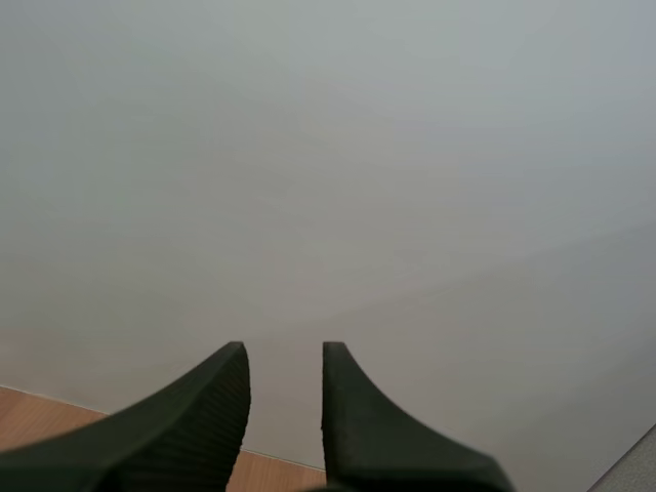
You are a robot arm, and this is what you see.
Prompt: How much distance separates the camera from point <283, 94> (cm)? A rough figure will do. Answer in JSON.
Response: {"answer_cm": 34}

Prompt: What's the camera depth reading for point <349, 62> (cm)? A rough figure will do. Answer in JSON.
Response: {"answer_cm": 32}

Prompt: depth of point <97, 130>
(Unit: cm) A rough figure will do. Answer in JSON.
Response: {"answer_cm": 38}

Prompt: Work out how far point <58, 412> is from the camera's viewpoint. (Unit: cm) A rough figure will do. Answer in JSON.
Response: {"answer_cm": 62}

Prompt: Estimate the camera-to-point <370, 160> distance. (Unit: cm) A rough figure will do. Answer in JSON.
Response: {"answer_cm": 36}

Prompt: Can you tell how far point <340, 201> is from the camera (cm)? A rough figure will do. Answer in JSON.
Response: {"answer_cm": 39}

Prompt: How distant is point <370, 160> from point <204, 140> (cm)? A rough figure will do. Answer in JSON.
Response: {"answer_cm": 16}

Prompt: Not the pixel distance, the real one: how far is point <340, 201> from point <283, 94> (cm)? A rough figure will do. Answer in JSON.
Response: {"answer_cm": 11}

